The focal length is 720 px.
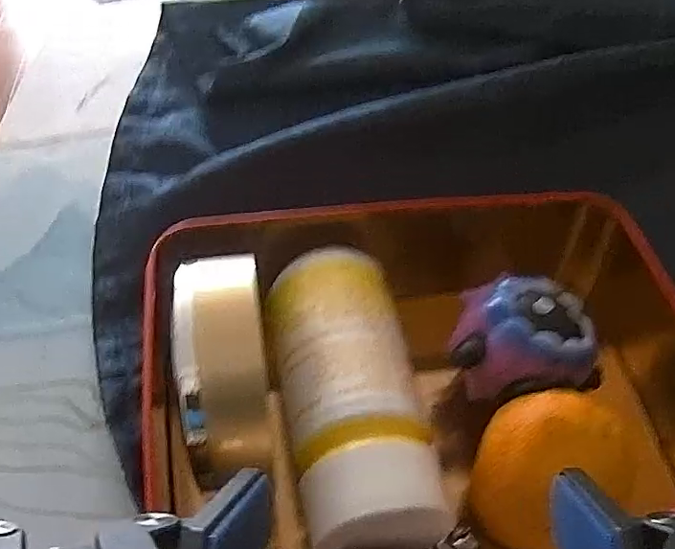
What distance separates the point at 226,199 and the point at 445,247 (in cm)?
10.8

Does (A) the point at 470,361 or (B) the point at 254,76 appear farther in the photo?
(B) the point at 254,76

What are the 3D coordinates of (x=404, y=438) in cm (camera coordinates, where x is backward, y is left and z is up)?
(-21.0, -2.0, -4.9)

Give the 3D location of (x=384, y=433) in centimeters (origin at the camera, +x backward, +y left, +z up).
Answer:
(-20.9, -1.4, -4.7)

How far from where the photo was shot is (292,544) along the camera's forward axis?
221mm

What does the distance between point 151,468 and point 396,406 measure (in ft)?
0.25

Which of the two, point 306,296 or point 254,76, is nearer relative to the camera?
point 306,296

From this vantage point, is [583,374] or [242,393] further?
[583,374]

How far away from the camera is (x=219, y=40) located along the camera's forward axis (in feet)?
1.48

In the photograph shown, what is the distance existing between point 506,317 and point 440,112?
154 millimetres

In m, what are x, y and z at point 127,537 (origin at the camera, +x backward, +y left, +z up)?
(-0.099, 0.032, -0.039)

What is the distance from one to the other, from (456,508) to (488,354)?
5.3 centimetres

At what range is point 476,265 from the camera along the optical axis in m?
0.29

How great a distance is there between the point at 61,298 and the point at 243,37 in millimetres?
228

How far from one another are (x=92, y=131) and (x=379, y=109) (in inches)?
6.70

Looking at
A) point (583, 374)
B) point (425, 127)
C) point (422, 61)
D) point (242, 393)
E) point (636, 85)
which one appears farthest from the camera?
point (422, 61)

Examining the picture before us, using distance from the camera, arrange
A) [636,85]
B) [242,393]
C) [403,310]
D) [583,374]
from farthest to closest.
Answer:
[636,85], [403,310], [583,374], [242,393]

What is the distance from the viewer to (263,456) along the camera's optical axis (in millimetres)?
192

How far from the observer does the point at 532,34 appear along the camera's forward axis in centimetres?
45.4

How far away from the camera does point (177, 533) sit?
0.357 ft

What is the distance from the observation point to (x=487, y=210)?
10.69 inches

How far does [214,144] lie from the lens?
388mm

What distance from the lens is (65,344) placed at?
0.29 m
